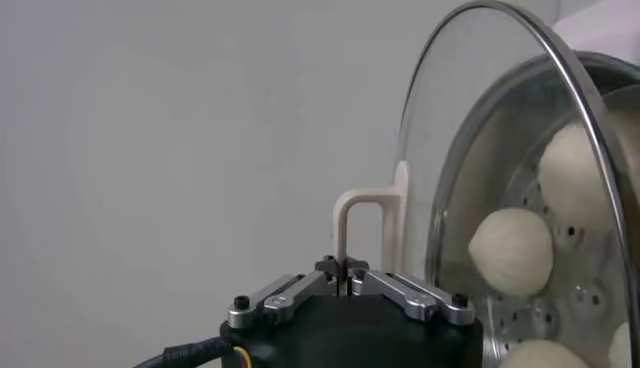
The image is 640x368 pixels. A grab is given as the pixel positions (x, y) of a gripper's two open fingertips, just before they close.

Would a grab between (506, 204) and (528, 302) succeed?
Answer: Yes

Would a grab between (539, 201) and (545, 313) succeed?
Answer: No

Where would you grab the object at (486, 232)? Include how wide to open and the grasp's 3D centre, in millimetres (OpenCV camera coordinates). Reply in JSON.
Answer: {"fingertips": [[511, 300], [514, 202]], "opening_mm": 87, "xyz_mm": [170, 57, 292]}

